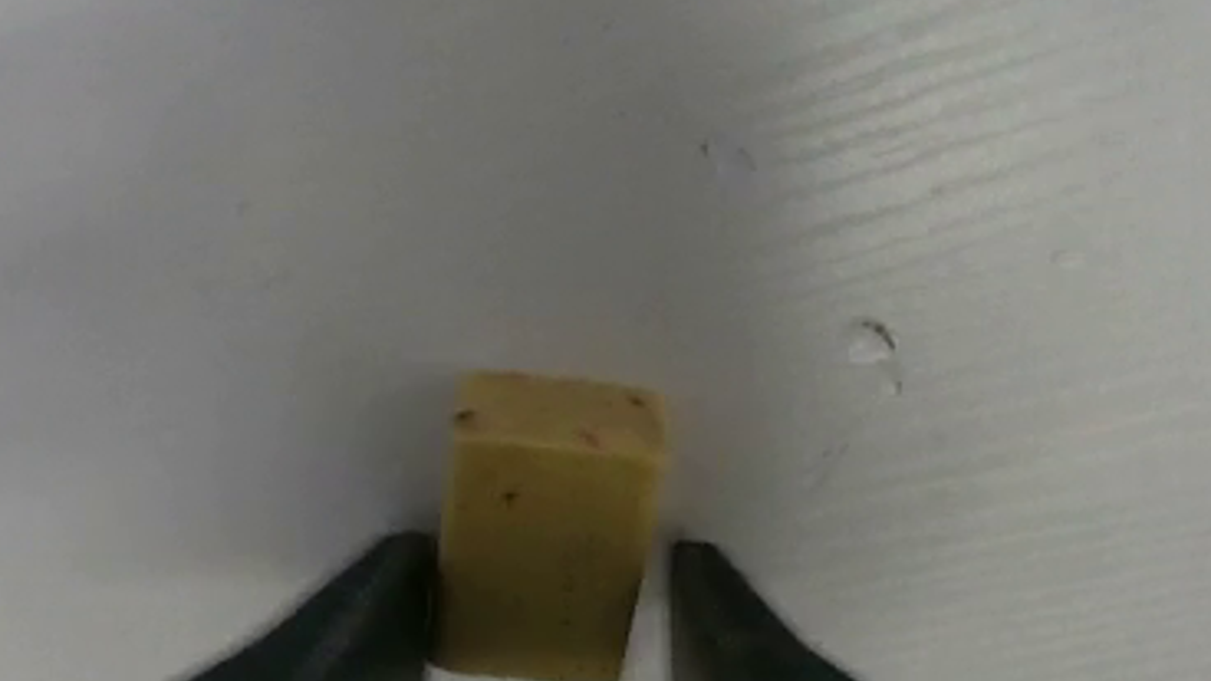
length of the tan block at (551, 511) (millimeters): 33
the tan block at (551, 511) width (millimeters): 21
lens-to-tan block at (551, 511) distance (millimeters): 130
